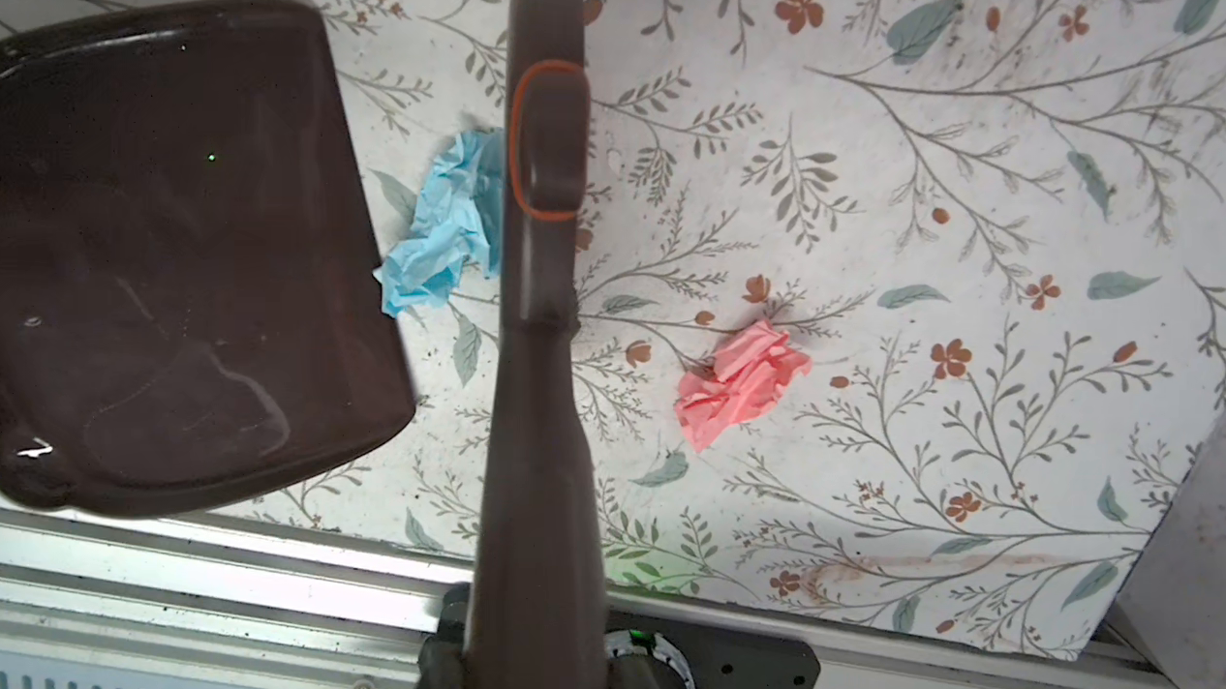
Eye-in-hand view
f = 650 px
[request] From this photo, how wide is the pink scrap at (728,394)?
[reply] Something like 1.2 in.
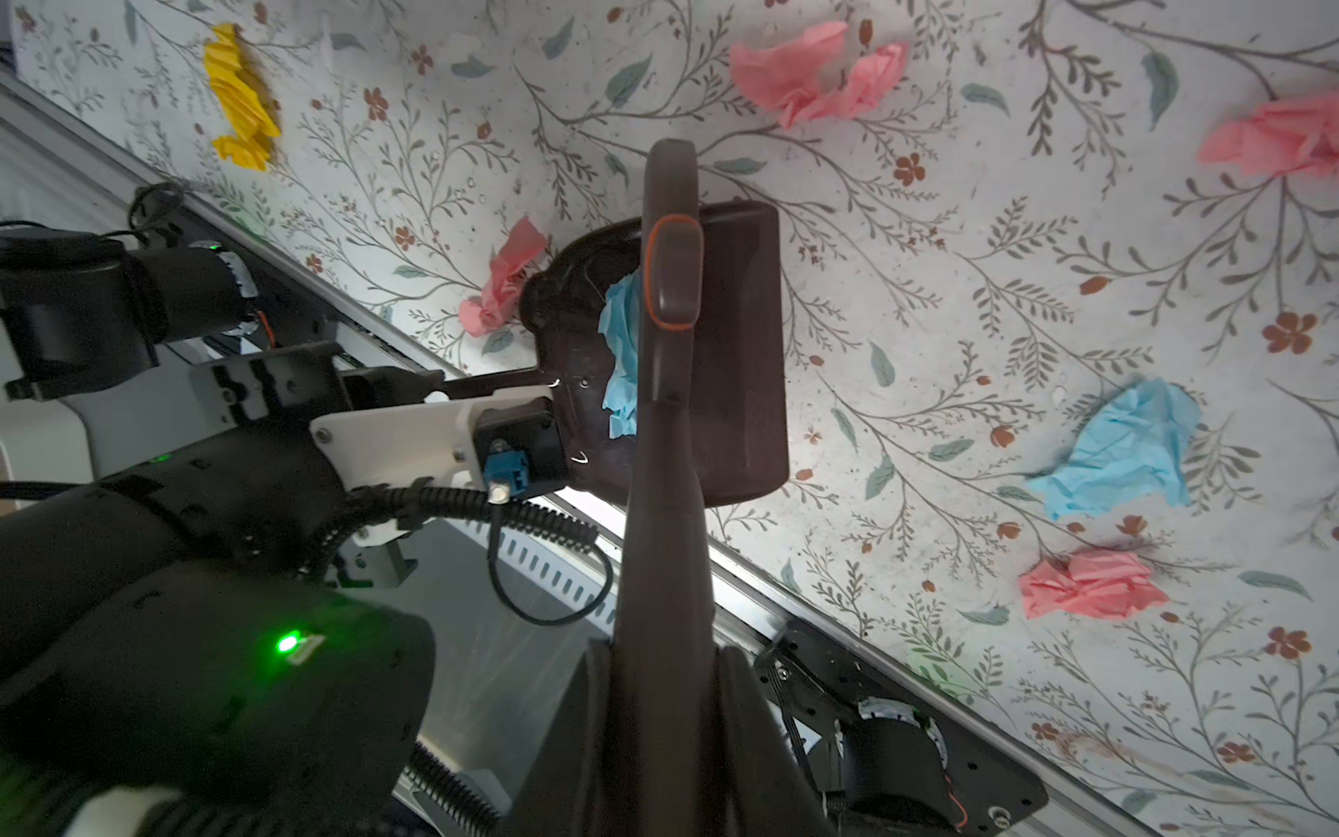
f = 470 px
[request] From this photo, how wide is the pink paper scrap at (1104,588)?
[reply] Something like 1.4 in.
